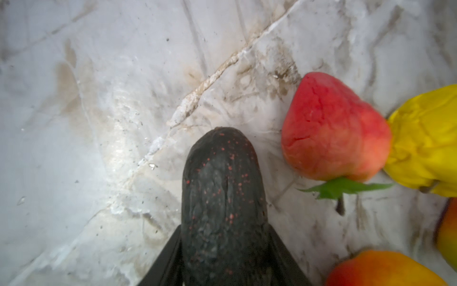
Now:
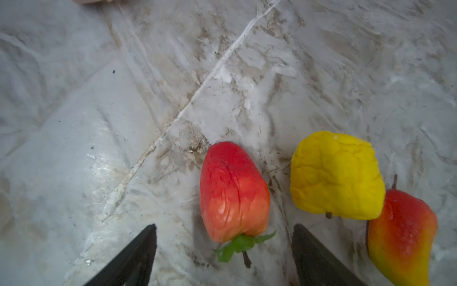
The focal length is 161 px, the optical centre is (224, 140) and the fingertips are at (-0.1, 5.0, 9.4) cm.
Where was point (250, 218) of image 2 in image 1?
[368, 161]
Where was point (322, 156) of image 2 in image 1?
out of view
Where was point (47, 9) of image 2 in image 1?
out of view
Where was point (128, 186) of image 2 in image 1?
[201, 96]
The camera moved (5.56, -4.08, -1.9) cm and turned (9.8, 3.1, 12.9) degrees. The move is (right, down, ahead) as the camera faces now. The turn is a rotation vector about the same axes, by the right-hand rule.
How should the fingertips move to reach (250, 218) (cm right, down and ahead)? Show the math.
Match in image 1: (368, 161)
Lens distortion: small
With the camera's turn undone = (368, 161) rotated by (-9.8, -3.1, -12.9) degrees = (360, 157)
Shift in x = 360 - 250 = 110 px
Pixels from centre = 360 - 224 = 136 px
Depth = (focal length · move right - pixels from centre · move ahead) / shift = (161 · 5.56 - 136 · (-1.9)) / 110 = (895.16 - (-258.4)) / 110 = 1153.56 / 110 = 10.5 cm
Right of the camera ≈ 1.7 cm
Down from the camera ≈ 4.7 cm
From the fingertips = (right, down, depth) - fingertips = (1.7, 4.7, 10.5) - (-0.1, 5.0, 9.4) = (1.8, -0.3, 1.1) cm
Between the fingers? maybe
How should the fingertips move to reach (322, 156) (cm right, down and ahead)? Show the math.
Match in image 1: out of view, so can't triangulate
Depth by eye ≈ 12.0 cm
Right of the camera = (x - centre x) · depth / focal length = (322 - 224) · 12.0 / 161 = 7.3 cm
Down from the camera = (y - centre y) · depth / focal length = (156 - 140) · 12.0 / 161 = 1.2 cm
From the fingertips = (right, down, depth) - fingertips = (7.3, 1.2, 12.0) - (-0.1, 5.0, 9.4) = (7.4, -3.8, 2.6) cm
Between the fingers? no
